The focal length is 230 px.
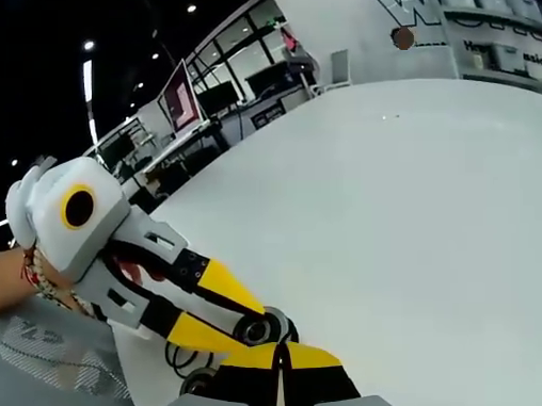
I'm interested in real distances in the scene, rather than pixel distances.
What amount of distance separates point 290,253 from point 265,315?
0.078m

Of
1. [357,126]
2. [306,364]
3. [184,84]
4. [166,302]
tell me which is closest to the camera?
[306,364]

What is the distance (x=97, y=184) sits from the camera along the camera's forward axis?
0.374ft

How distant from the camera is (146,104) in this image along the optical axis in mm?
4549

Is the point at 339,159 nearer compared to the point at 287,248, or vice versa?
the point at 287,248

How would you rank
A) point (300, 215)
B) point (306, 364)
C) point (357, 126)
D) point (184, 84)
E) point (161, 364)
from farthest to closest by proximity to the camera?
point (184, 84)
point (357, 126)
point (300, 215)
point (161, 364)
point (306, 364)

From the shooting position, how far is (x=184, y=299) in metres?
0.209

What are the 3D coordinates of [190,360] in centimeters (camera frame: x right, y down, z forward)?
(-6.8, 12.5, 14.2)

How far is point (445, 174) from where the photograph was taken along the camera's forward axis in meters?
0.193

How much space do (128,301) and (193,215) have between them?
0.274m

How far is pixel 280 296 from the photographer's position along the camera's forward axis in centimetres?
16.5

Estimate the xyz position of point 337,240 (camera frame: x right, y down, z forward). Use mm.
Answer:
(58, 32, 189)

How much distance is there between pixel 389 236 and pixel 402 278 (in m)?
0.044

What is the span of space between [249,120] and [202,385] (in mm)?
2118

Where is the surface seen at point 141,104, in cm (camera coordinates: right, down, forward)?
(-310.6, -245.9, 444.9)

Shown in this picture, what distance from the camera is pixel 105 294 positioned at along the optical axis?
0.364 feet

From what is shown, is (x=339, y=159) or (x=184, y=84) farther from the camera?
(x=184, y=84)

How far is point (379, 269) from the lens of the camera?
0.478 ft

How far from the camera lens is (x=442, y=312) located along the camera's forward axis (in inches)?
3.77

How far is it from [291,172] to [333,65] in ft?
7.154

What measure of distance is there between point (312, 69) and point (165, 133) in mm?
4098

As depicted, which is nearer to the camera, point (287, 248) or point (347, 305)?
point (347, 305)

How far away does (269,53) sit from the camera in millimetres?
3097
